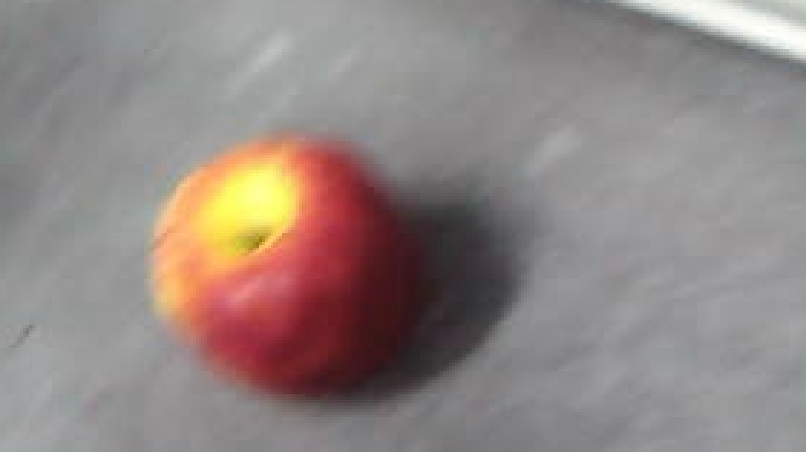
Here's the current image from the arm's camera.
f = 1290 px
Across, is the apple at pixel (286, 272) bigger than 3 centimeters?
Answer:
Yes.
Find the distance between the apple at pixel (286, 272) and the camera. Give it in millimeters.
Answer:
342 millimeters or so.
